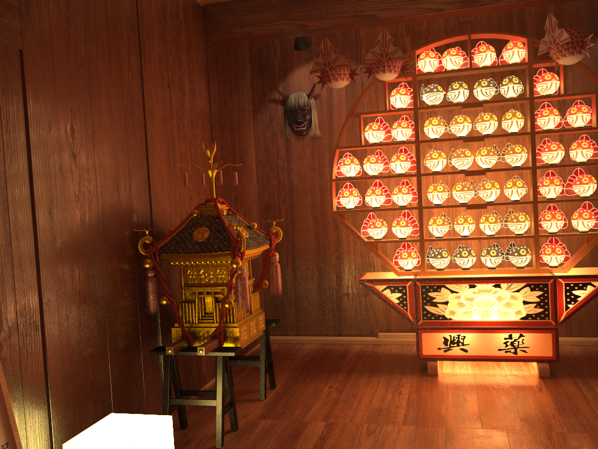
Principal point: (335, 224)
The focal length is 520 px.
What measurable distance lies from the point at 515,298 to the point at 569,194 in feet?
2.53

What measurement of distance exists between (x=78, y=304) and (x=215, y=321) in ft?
2.26

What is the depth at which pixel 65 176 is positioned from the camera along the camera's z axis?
2187mm

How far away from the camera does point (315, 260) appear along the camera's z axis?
4.30m

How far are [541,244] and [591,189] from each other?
773 mm

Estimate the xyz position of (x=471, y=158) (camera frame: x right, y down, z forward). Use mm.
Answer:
(899, -433, 3400)

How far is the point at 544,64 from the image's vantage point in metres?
3.28

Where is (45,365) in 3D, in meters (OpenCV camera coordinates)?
(-1.14, 0.56, 2.03)

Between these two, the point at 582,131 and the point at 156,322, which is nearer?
the point at 156,322

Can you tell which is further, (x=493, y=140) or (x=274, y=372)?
(x=493, y=140)

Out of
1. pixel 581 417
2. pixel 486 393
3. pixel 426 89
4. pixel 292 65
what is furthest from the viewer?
pixel 292 65

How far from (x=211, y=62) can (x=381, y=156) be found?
4.43ft

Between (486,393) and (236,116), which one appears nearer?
(486,393)

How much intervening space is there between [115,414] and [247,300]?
750 mm

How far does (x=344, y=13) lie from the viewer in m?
3.32

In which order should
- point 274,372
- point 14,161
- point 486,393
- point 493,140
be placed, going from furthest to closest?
point 493,140 → point 274,372 → point 486,393 → point 14,161

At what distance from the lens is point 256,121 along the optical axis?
4.35m

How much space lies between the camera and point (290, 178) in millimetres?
4307

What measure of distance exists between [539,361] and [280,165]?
2.45 metres

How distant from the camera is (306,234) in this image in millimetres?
4305

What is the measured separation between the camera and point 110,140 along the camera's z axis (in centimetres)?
248

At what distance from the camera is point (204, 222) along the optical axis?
8.98 ft

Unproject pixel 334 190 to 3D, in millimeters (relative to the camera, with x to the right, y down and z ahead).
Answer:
(-6, -242, 3656)
